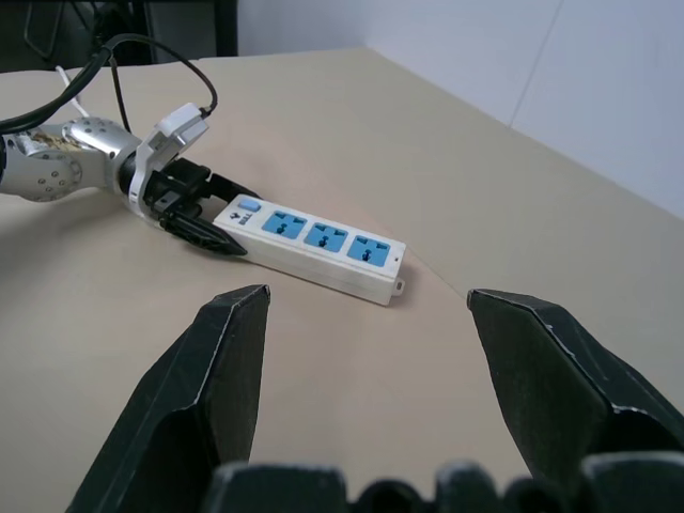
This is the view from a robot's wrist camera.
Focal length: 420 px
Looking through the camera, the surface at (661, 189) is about 59cm away.
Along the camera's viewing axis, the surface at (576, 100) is 64cm out.
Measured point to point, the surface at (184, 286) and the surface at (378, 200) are 25cm apart.
